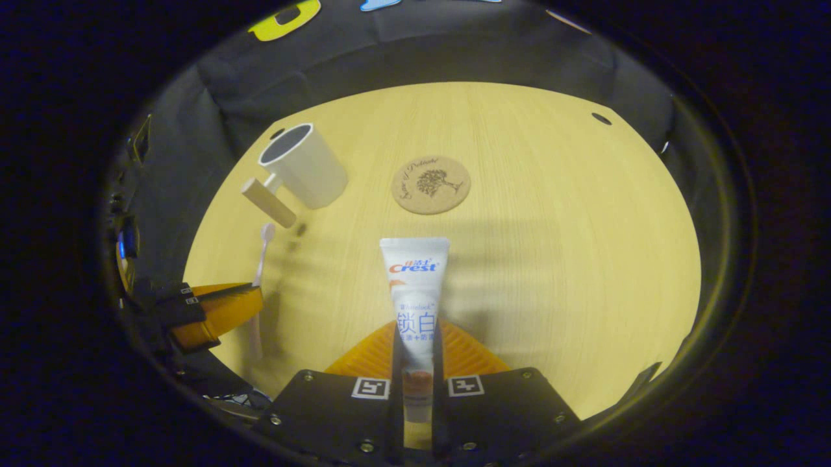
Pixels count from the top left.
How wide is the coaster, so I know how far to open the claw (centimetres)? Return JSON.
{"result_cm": 8.8}

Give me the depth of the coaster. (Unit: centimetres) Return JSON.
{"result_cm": 22.1}

